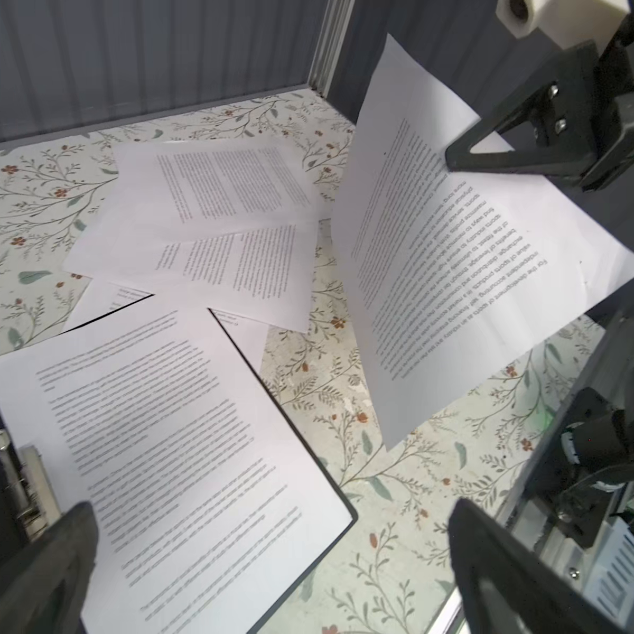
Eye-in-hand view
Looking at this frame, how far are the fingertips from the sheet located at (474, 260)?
22.5 cm
